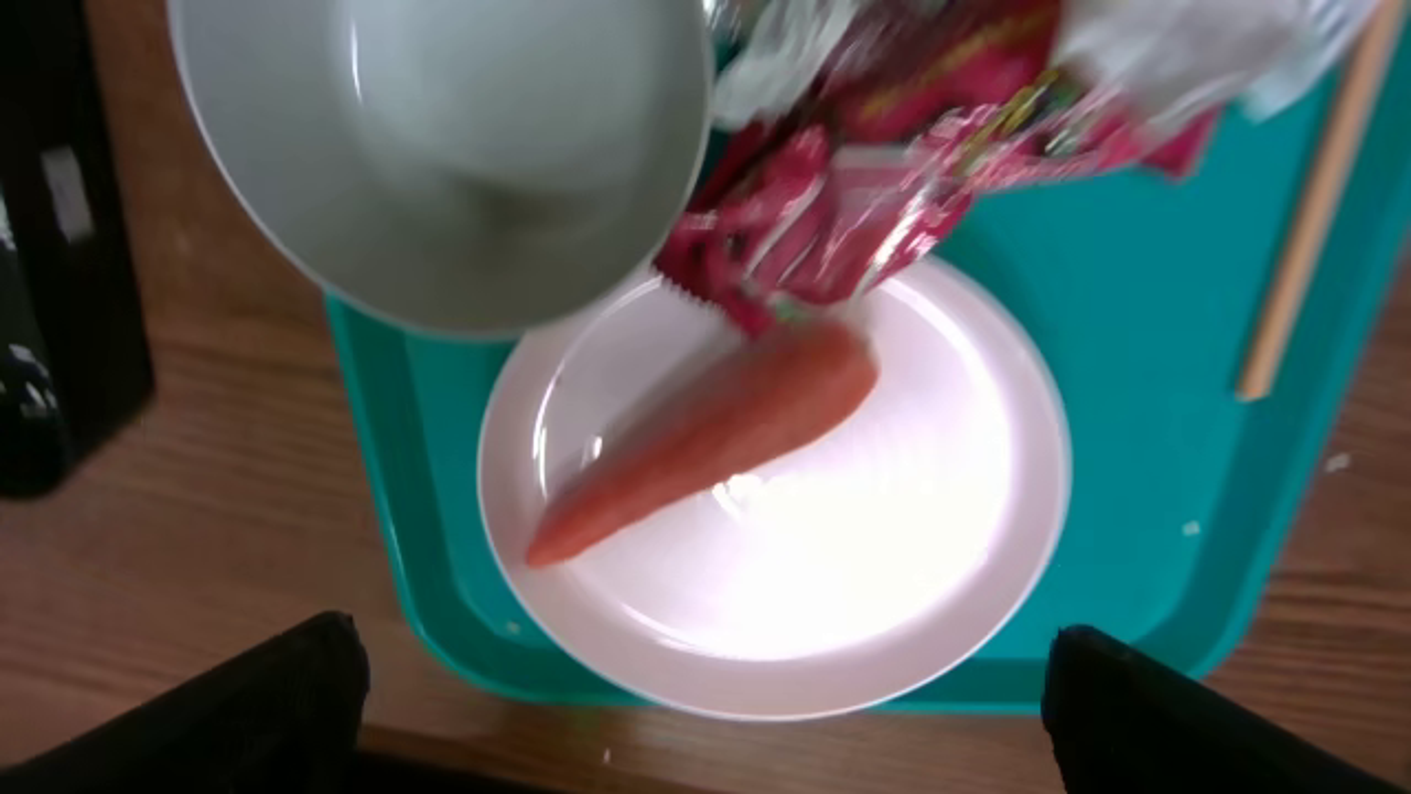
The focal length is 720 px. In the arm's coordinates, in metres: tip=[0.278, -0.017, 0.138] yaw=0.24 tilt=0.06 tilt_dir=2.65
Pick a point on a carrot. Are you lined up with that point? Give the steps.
Carrot: pixel (781, 393)
Where the gripper would land: (726, 326)
Gap right in the picture ~ 0.017 m
Gap up in the picture ~ -0.011 m
Picture right, in the arm's axes = (cos(yaw), sin(yaw)) = (cos(0.24), sin(0.24)) = (0.971, 0.238)
Picture up, in the arm's axes = (-sin(yaw), cos(yaw)) = (-0.238, 0.971)
Move = gap right * picture right + gap up * picture up = 0.017 * (0.971, 0.238) + (-0.011) * (-0.238, 0.971) = (0.019, -0.007) m
Goal = tip + move = (0.278, -0.017) + (0.019, -0.007) = (0.297, -0.024) m
Length of the move = sqrt(0.019**2 + (-0.007)**2) = 0.02025 m
Lined up (within 0.02 m)? 0.02025 >= 0.02, so no
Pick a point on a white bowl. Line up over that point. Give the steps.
White bowl: pixel (457, 140)
Where the gripper would land: (726, 326)
Gap right in the picture ~ -0.076 m
Gap up in the picture ~ 0.055 m
Picture right, in the arm's axes = (cos(yaw), sin(yaw)) = (cos(0.24), sin(0.24)) = (0.971, 0.238)
Picture up, in the arm's axes = (-sin(yaw), cos(yaw)) = (-0.238, 0.971)
Move = gap right * picture right + gap up * picture up = -0.076 * (0.971, 0.238) + 0.055 * (-0.238, 0.971) = (-0.087, 0.035) m
Goal = tip + move = (0.278, -0.017) + (-0.087, 0.035) = (0.191, 0.018) m
Length of the move = sqrt((-0.087)**2 + 0.035**2) = 0.094 m
Already lined up (within 0.02 m)? 0.094 >= 0.02, so no
